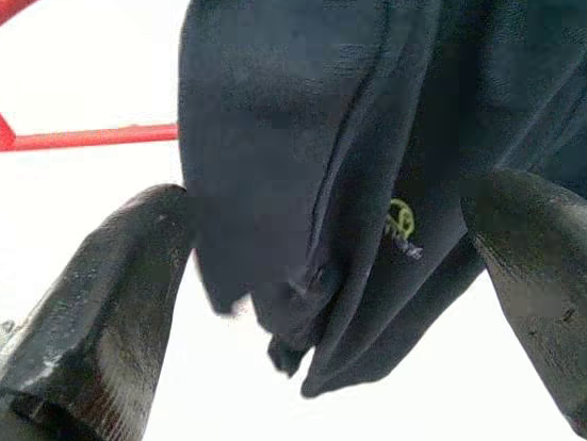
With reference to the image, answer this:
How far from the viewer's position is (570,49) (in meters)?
0.110

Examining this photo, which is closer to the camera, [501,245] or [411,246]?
[501,245]

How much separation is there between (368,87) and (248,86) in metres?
0.028

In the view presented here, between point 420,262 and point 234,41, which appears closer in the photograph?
point 234,41

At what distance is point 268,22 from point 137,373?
76 mm

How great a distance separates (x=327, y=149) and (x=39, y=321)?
0.076 metres

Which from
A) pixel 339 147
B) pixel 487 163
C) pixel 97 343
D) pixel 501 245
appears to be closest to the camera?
pixel 97 343

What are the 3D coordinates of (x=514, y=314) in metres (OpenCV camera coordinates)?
(0.045, 0.019, 0.087)

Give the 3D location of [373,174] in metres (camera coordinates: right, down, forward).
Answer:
(0.024, -0.014, 0.127)

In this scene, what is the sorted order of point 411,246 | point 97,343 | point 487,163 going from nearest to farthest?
point 97,343
point 487,163
point 411,246

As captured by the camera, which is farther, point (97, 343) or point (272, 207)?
point (272, 207)

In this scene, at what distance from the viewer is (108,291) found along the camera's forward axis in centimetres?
6.1

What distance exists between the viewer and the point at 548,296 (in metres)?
0.077

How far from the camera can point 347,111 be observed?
0.341 feet

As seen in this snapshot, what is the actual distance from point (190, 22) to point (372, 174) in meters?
0.064

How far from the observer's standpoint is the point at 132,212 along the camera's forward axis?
0.253 ft

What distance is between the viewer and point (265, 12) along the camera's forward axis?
0.308 feet

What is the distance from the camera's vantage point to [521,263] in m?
0.083

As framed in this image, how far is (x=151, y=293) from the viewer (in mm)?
73

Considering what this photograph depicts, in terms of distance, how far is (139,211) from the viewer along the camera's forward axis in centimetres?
7.7

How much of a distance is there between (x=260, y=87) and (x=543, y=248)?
0.068 m

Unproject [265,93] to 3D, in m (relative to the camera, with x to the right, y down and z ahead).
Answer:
(-0.006, -0.030, 0.101)

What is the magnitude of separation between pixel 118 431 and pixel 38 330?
20 mm
